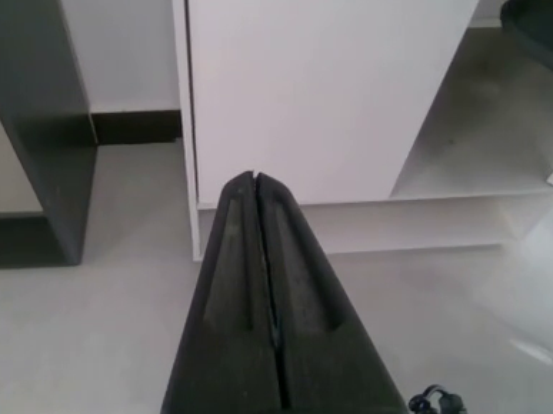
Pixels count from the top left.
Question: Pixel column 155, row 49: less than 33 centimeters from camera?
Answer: nope

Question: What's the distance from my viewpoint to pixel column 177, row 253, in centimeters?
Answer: 67.3 centimeters

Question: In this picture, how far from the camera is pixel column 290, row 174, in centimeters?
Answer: 53.8 centimeters

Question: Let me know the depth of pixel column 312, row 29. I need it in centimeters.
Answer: 40.2 centimeters

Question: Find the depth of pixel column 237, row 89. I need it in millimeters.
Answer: 439 millimeters

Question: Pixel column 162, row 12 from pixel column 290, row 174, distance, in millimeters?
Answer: 301 millimeters

